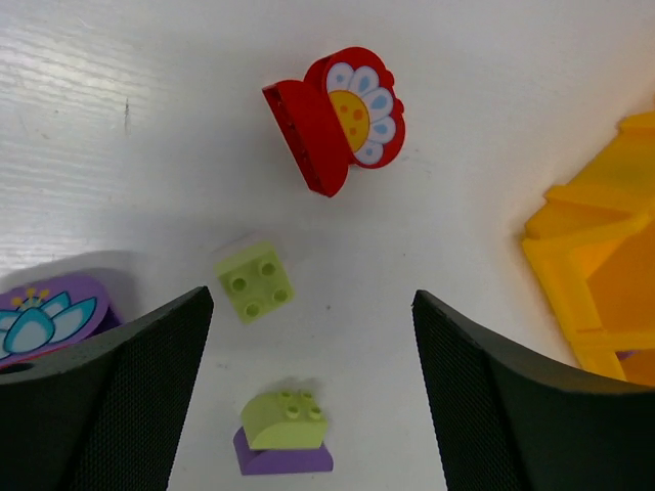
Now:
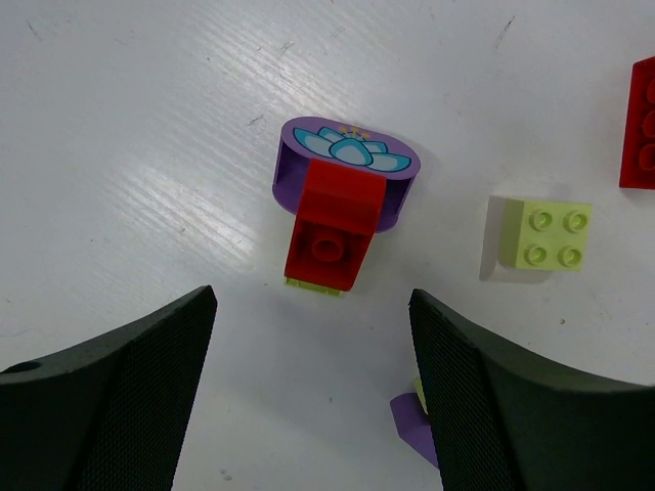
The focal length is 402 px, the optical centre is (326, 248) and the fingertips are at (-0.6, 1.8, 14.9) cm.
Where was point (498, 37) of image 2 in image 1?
[125, 123]
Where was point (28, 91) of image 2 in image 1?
out of view
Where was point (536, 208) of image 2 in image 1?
[229, 278]
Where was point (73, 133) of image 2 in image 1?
out of view
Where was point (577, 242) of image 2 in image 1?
[277, 283]
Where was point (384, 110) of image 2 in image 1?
[60, 241]
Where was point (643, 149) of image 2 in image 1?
[304, 160]
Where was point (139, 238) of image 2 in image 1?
out of view
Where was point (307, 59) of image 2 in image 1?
out of view
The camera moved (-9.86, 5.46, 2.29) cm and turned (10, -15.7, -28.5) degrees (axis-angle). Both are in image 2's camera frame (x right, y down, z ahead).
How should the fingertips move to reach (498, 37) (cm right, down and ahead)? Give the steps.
Same point in image 1: (125, 123)
Lens distortion: small
Without the rotation = (125, 123) rotated by (-10, 15.7, 28.5) degrees = (307, 155)
Shift in x = 307 - 498 = -191 px
Pixels from centre = 307 - 326 = -19 px
Depth = (focal length · move right - pixels from centre · move ahead) / shift = (402 · (-9.86) - (-19) · 2.29) / (-191) = (-3963.72 - (-43.51)) / (-191) = -3920.21 / (-191) = 20.5 cm
Right of the camera ≈ 8.9 cm
Down from the camera ≈ -10.9 cm
From the fingertips = (right, down, depth) - fingertips = (8.9, -10.9, 20.5) - (-0.6, 1.8, 14.9) = (9.5, -12.7, 5.6) cm
Would closing now pinch that exact spot? no
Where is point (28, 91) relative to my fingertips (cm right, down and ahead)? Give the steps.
Same point in image 1: out of view, so can't triangulate
Depth ≈ 20.4 cm
Right of the camera ≈ -15.4 cm
Down from the camera ≈ -8.1 cm
From the fingertips = (right, down, depth) - fingertips = (-15.4, -8.1, 20.4) - (-0.6, 1.8, 14.9) = (-14.8, -9.9, 5.5) cm
Would closing now pinch that exact spot? no
